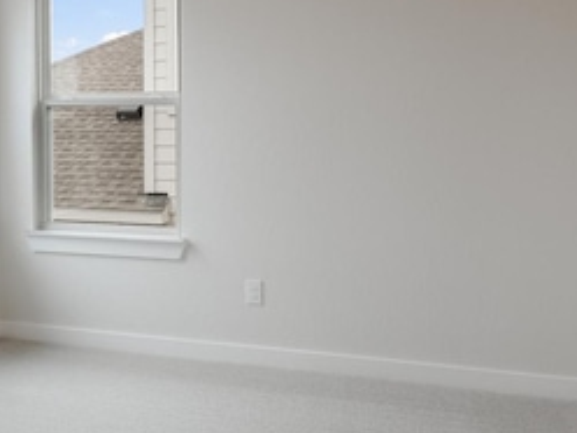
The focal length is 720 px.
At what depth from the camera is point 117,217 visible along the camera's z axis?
369 centimetres

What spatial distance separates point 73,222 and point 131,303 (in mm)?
554

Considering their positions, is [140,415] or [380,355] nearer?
[140,415]

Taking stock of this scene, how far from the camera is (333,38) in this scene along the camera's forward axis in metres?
3.28

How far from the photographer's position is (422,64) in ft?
10.6

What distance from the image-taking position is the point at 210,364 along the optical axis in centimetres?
354

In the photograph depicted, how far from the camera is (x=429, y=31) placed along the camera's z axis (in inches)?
127

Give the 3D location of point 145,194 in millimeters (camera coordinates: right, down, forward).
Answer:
(-749, -116, 3654)

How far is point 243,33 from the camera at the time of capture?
3.35m

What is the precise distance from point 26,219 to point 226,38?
56.3 inches

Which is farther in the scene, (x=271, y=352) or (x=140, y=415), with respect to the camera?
(x=271, y=352)

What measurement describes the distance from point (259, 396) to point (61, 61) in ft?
6.46

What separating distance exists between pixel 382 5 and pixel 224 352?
1.79m

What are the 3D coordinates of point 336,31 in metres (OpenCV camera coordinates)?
(0.20, -0.84, 3.28)

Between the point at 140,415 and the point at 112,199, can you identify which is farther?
the point at 112,199

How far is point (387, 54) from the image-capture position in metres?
3.26

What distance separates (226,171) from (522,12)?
145 centimetres

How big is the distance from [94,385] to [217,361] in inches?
25.8

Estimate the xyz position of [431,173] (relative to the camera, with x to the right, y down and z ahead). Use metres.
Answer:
(0.60, -0.20, 3.29)

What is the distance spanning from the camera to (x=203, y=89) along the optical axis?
3.43 meters

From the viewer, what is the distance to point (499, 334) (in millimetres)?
3347
